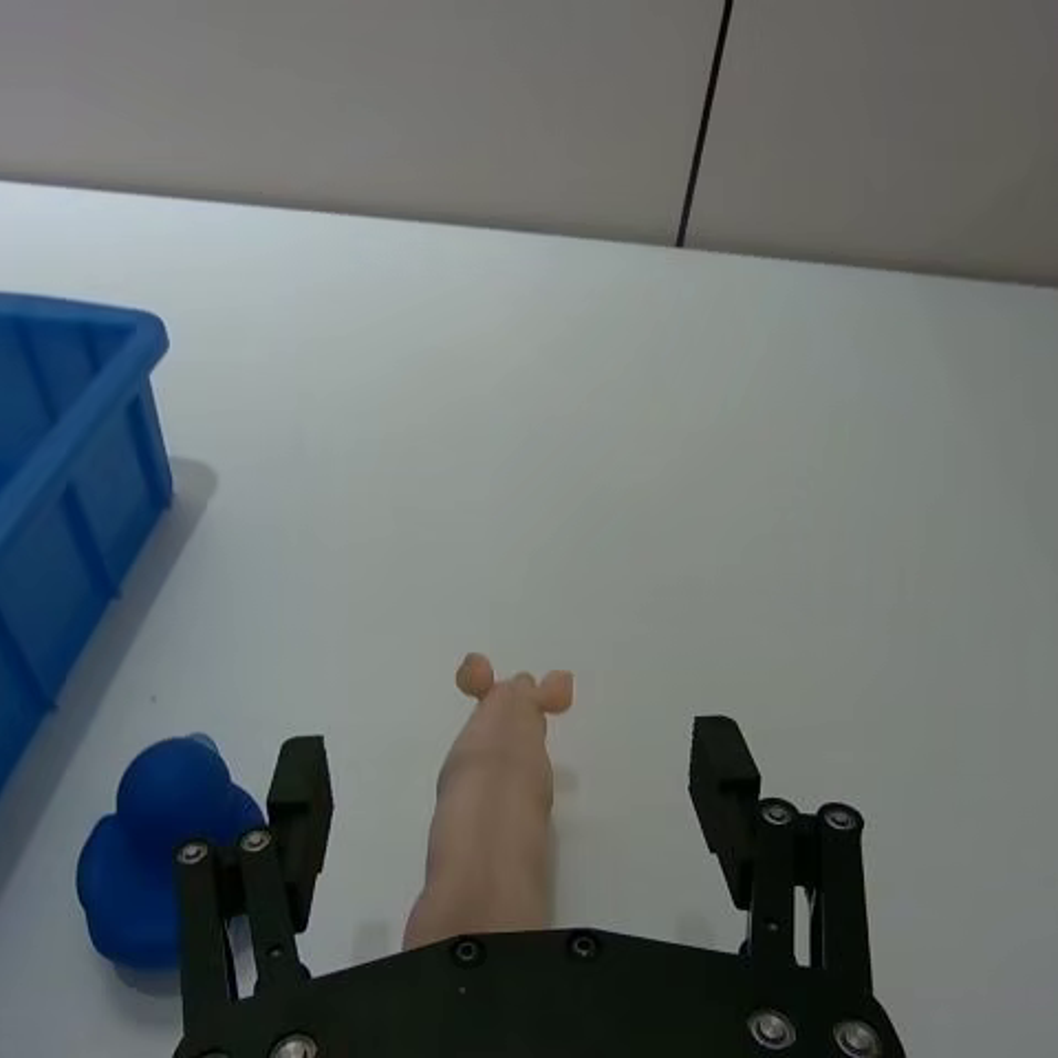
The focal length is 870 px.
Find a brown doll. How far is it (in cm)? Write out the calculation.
Position in the image: (492, 836)
Edges: (436, 799), (548, 822)
Apparent span = sqrt((548 - 436)^2 + (822 - 799)^2) = 114 px
Actual span: about 2.6 cm
Depth = focal length * actual span / apparent span = 870 * 2.6 / 114 = 19.8 cm
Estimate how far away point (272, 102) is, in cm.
49.0
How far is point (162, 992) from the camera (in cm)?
20.7
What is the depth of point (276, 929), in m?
0.132
